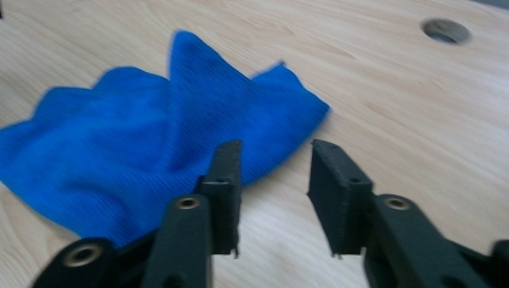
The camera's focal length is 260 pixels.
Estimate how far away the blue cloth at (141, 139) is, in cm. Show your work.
Actual size ≈ 22.0 cm
Edges: (22, 198), (287, 69)
Apparent size = √((287 − 22)² + (198 − 69)²) = 295 px
Depth = focal length × actual size ÷ apparent size = 260 × 22.0 ÷ 295 = 19.4 cm
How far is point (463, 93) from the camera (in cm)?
23.3
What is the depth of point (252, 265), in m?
0.155
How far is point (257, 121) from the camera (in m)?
0.192
